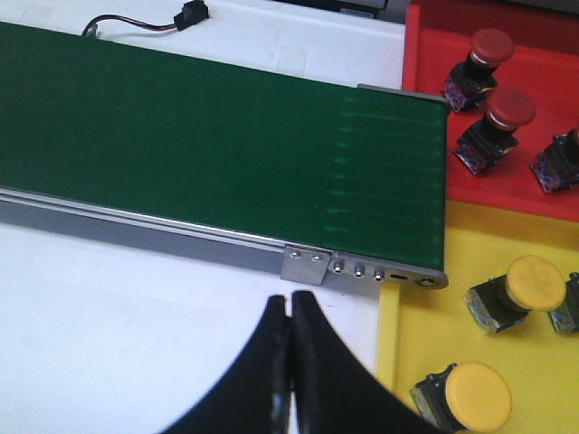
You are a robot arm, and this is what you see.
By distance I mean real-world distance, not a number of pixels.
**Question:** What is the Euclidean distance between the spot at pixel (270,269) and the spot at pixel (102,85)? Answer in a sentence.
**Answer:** The distance from the spot at pixel (270,269) to the spot at pixel (102,85) is 20.2 cm.

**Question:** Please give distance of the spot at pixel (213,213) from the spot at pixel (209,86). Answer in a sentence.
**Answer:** The distance separating the spot at pixel (213,213) and the spot at pixel (209,86) is roughly 11.7 cm.

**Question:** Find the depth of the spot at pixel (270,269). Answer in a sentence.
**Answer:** The range from the camera to the spot at pixel (270,269) is 37.0 cm.

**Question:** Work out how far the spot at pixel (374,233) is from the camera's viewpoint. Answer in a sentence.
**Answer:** The range from the camera to the spot at pixel (374,233) is 31.1 cm.

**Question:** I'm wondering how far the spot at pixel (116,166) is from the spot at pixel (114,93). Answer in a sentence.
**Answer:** Going straight from the spot at pixel (114,93) to the spot at pixel (116,166) covers 7.0 cm.

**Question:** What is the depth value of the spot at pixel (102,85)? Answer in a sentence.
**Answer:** The spot at pixel (102,85) lies at roughly 35.9 cm from the camera.

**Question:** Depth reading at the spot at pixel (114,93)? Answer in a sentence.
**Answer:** From the viewpoint of this photo, the spot at pixel (114,93) is 35.6 cm away.

